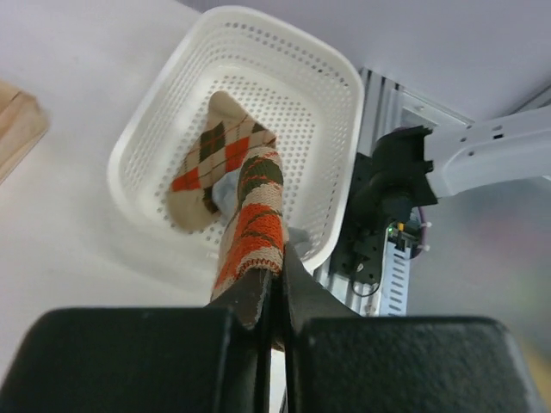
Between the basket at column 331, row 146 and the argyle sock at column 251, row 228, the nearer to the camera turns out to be the argyle sock.
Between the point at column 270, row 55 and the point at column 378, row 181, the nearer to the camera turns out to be the point at column 378, row 181.
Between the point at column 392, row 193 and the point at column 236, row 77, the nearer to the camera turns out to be the point at column 392, row 193.
